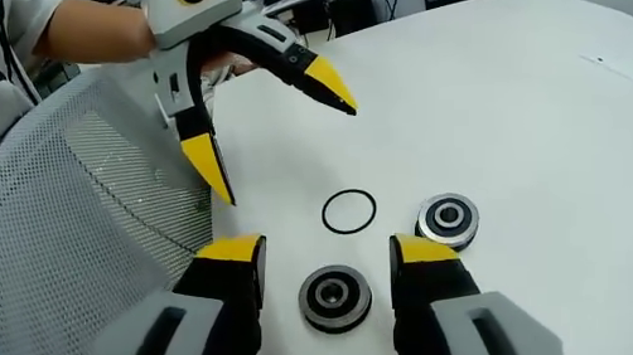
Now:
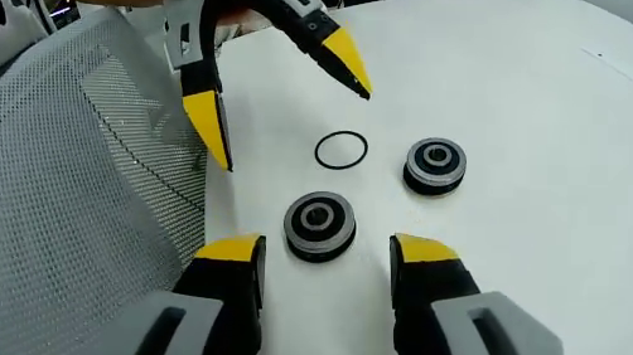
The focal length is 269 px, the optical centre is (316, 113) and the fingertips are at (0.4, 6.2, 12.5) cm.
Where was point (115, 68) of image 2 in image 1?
[107, 132]
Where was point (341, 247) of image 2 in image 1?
[357, 320]
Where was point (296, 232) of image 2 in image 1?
[312, 308]
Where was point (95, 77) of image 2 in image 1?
[88, 144]
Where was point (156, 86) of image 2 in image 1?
[151, 144]
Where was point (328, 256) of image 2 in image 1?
[345, 329]
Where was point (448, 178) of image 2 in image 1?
[461, 238]
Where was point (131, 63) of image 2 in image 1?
[123, 124]
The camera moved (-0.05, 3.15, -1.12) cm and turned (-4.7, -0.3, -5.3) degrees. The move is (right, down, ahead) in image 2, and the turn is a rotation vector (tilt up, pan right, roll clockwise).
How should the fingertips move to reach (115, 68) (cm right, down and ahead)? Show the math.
In image 1: (107, 132)
Lens distortion: too large to triangulate
Depth ≈ 20.6 cm
Right of the camera ≈ -19.7 cm
Down from the camera ≈ -4.4 cm
Offset = (right, down, depth) − fingertips = (-19.7, -4.4, 20.6) − (0.4, 6.2, 12.5) = (-20.1, -10.6, 8.1) cm
Between the fingers? no
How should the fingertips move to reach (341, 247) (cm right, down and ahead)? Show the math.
In image 1: (357, 320)
Lens distortion: too large to triangulate
Depth ≈ 13.4 cm
Right of the camera ≈ 1.3 cm
Down from the camera ≈ 7.4 cm
Offset = (right, down, depth) − fingertips = (1.3, 7.4, 13.4) − (0.4, 6.2, 12.5) = (0.9, 1.2, 0.9) cm
Between the fingers? maybe
